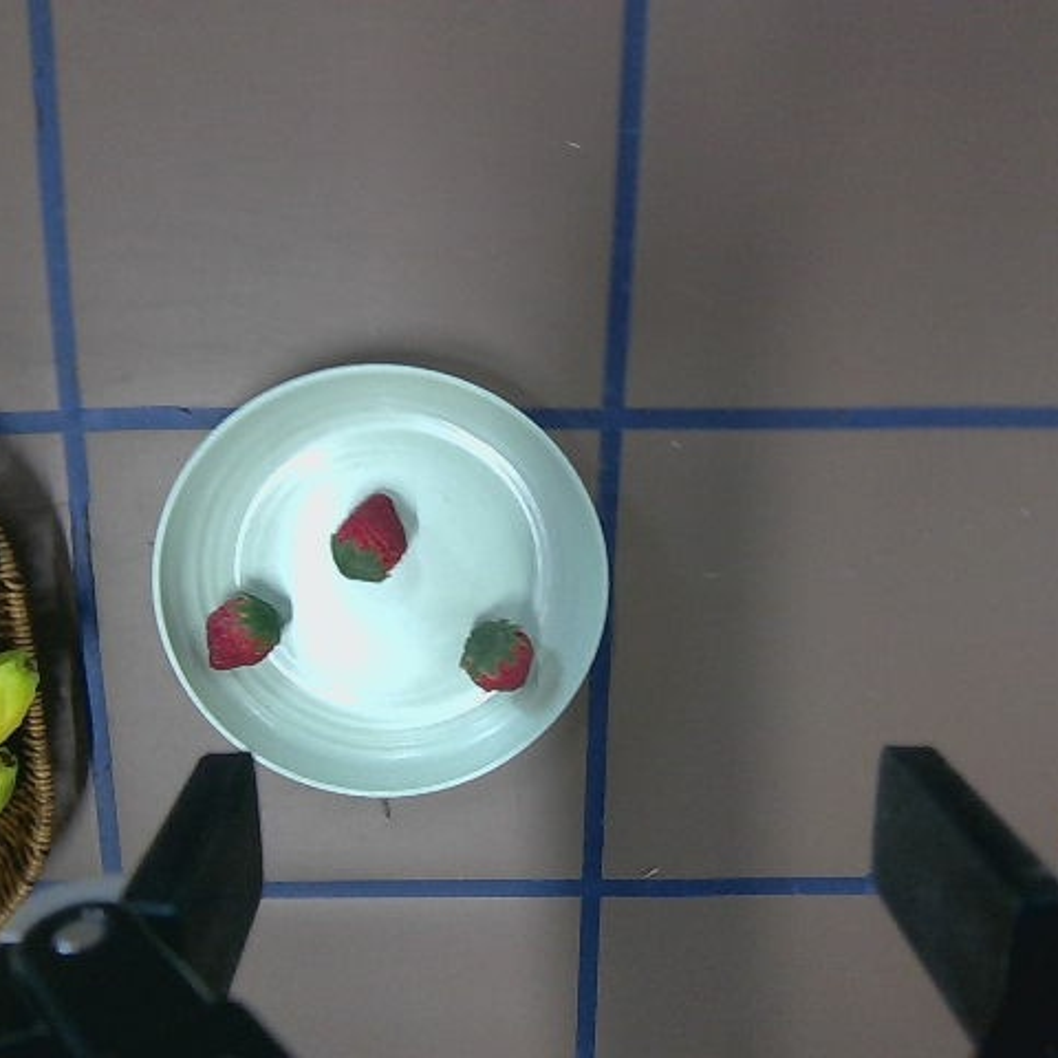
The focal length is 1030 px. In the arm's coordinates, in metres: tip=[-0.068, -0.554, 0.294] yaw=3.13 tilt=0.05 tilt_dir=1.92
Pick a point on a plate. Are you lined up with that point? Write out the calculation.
Plate: pixel (364, 706)
Where the gripper would land: (520, 446)
Offset right in the image ~ -0.074 m
Offset up in the image ~ -0.124 m
Image right, in the arm's axes = (cos(yaw), sin(yaw)) = (cos(3.13), sin(3.13)) = (-1.000, 0.012)
Image up, in the arm's axes = (-sin(yaw), cos(yaw)) = (-0.012, -1.000)
Move = offset right * image right + offset up * image up = -0.074 * (-1.000, 0.012) + (-0.124) * (-0.012, -1.000) = (0.075, 0.123) m
Target = tip + move = (-0.068, -0.554) + (0.075, 0.123) = (0.007, -0.431) m
Length of the move = sqrt(0.075**2 + 0.123**2) = 0.144 m
Lined up (within 0.02 m)? 0.144 >= 0.02, so no
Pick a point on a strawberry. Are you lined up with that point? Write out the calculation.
Strawberry: pixel (369, 541)
Where the gripper would land: (520, 446)
Offset right in the image ~ -0.065 m
Offset up in the image ~ -0.037 m
Image right, in the arm's axes = (cos(yaw), sin(yaw)) = (cos(3.13), sin(3.13)) = (-1.000, 0.012)
Image up, in the arm's axes = (-sin(yaw), cos(yaw)) = (-0.012, -1.000)
Move = offset right * image right + offset up * image up = -0.065 * (-1.000, 0.012) + (-0.037) * (-0.012, -1.000) = (0.065, 0.036) m
Target = tip + move = (-0.068, -0.554) + (0.065, 0.036) = (-0.003, -0.518) m
Length of the move = sqrt(0.065**2 + 0.036**2) = 0.074 m
Lined up (within 0.02 m)? 0.074 >= 0.02, so no
